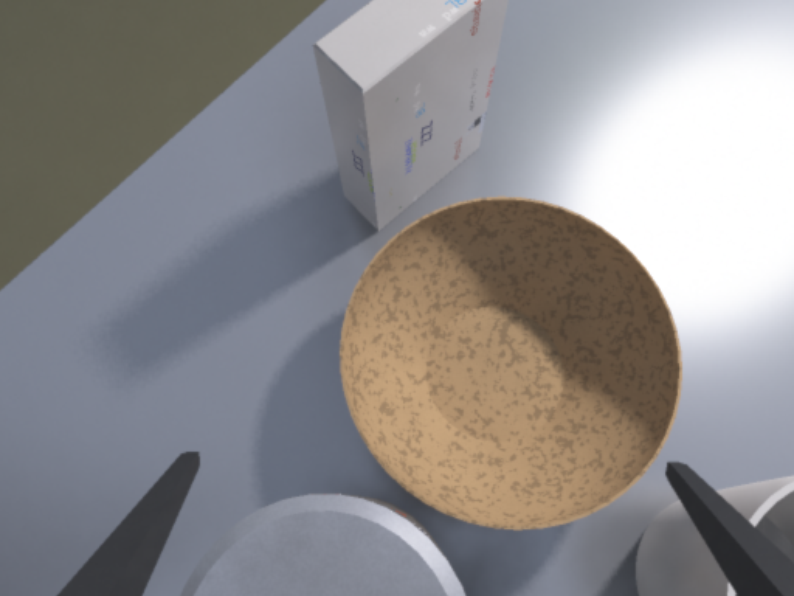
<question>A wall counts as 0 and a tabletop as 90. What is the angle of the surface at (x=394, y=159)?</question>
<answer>0 degrees</answer>
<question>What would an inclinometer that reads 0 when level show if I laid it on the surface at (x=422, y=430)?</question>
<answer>40 degrees</answer>
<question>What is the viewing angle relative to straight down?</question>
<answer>18 degrees</answer>
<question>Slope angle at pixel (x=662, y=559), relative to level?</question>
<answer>86 degrees</answer>
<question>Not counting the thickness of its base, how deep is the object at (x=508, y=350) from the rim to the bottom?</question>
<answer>4.0 centimeters</answer>
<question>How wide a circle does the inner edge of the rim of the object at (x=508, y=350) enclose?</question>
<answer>12.0 centimeters</answer>
